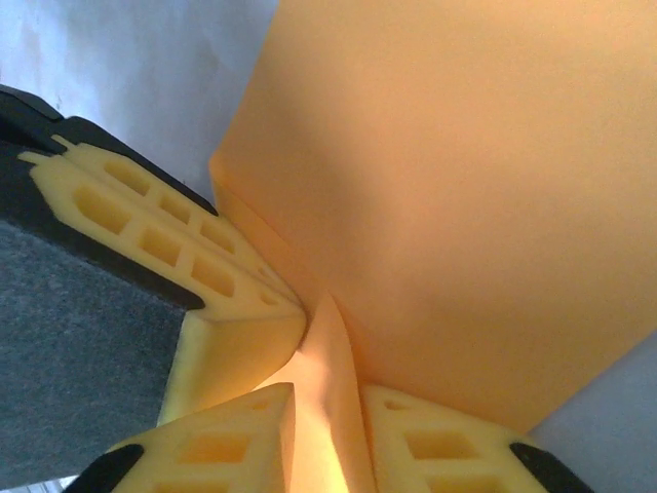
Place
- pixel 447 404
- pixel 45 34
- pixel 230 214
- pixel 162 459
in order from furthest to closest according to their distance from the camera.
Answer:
pixel 45 34 > pixel 230 214 > pixel 447 404 > pixel 162 459

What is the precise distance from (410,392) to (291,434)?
0.100ft

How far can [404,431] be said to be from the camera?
6.9cm

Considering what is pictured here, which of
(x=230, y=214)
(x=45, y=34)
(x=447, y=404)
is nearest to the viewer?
(x=447, y=404)

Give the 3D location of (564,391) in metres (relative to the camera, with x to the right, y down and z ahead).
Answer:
(0.041, 0.024, 0.069)

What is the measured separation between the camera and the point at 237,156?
0.109 m

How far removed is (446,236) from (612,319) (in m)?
0.030

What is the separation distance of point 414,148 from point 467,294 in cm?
3.0

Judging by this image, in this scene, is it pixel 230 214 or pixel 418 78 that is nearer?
pixel 418 78

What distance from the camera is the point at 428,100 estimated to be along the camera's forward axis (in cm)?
7.7

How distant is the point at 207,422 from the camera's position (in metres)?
0.072

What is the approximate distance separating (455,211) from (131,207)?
0.063 meters

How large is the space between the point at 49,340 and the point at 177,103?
8.6 cm

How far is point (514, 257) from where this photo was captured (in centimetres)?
7.1

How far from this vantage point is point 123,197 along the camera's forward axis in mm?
80

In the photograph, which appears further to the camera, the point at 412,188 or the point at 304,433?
the point at 304,433

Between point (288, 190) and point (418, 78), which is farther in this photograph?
point (288, 190)

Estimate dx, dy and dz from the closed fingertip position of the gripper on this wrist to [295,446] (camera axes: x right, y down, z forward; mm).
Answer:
(-10, 16, 13)

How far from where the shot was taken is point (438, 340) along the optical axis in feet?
0.266

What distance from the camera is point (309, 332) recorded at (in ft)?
0.328

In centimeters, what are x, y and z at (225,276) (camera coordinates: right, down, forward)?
(-2.2, 0.5, 8.6)

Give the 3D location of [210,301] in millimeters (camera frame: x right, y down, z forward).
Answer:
(-21, 9, 73)

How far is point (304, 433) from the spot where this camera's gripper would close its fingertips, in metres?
0.015

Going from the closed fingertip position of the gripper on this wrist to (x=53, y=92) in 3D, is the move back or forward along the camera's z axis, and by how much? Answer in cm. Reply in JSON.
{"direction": "forward", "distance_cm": 7.9}

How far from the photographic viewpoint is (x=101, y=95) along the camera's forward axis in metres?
0.149

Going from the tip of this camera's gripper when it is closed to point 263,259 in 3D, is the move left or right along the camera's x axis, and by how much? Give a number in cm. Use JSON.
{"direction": "left", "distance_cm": 1.8}
